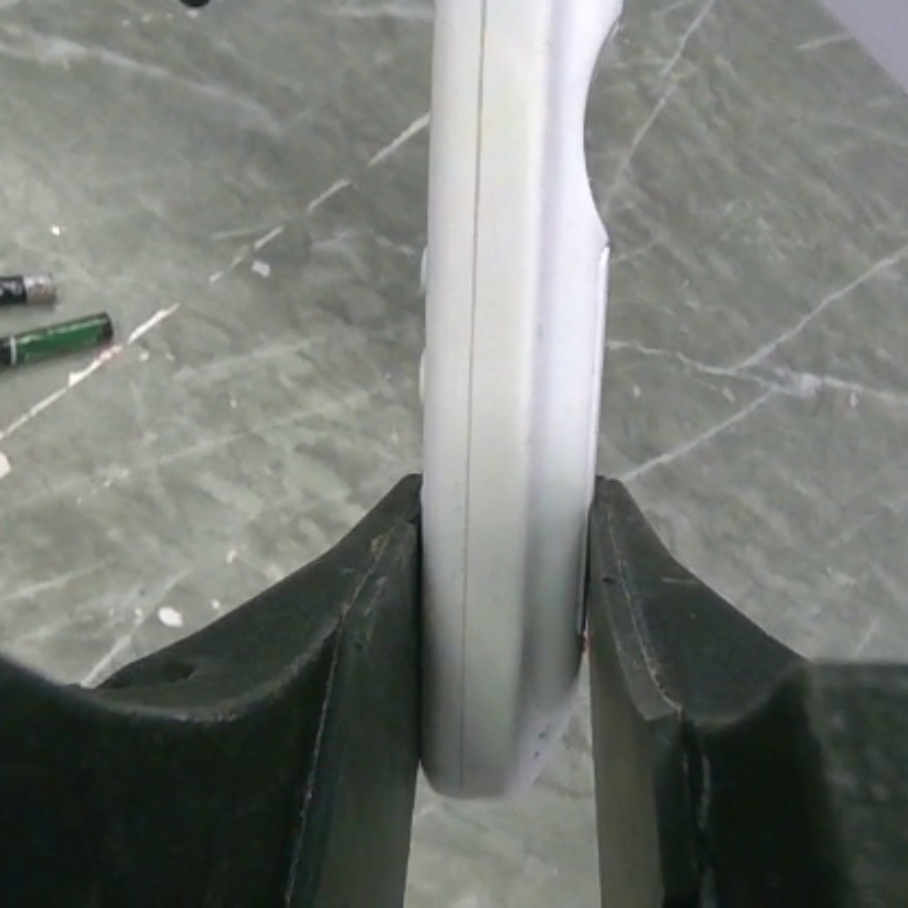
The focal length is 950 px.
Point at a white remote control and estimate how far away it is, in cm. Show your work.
Location: (514, 294)
Edges: (427, 322), (604, 329)
Size in pixels = √((604 - 427)² + (329 - 322)²) = 177 px
Real size ≈ 2.2 cm
Depth = focal length × real size / size in pixels = 950 × 2.2 / 177 = 11.8 cm
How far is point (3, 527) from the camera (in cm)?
31.1
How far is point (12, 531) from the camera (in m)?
0.311
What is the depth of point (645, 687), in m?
0.069
